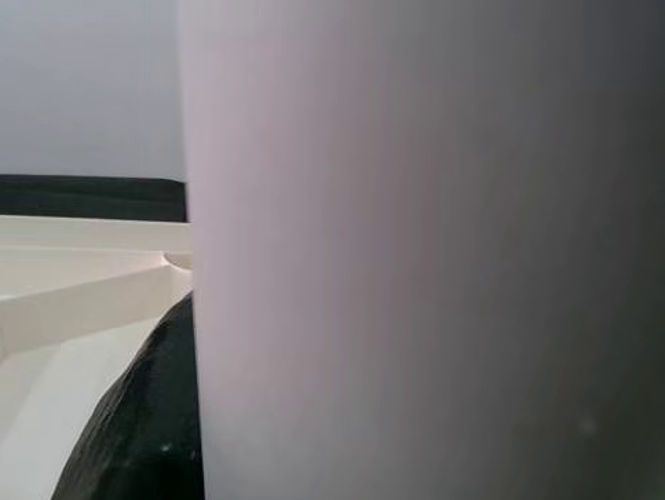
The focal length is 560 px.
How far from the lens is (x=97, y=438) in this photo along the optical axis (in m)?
0.062

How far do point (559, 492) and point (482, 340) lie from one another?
2.1cm

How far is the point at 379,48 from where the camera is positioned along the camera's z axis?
48 millimetres

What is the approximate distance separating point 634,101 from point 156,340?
65 mm

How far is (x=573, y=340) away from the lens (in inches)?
2.19

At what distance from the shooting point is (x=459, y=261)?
2.06 inches

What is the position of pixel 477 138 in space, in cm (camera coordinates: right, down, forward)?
(1.3, -1.0, 4.9)

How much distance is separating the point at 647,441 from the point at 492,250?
1.14 inches

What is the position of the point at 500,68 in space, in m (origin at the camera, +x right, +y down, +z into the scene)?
(0.014, -0.015, 0.048)

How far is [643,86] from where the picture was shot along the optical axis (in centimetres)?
4.9

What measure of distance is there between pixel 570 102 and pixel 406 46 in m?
0.015

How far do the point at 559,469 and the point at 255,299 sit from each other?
3.7cm

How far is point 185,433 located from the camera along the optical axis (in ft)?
0.206

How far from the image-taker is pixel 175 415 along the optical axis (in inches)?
2.51

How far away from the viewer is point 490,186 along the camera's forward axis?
1.98 inches

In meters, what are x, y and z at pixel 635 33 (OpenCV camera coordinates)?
(0.025, -0.018, 0.048)

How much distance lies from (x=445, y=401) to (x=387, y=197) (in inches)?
0.85

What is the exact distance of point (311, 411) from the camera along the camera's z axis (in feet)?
0.193
